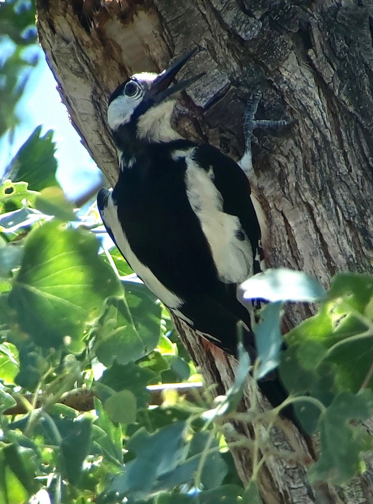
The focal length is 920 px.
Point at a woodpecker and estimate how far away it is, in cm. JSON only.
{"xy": [183, 211], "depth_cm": 52.1}
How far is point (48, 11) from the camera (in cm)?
52.7
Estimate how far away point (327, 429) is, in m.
0.35
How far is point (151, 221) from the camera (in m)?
0.52
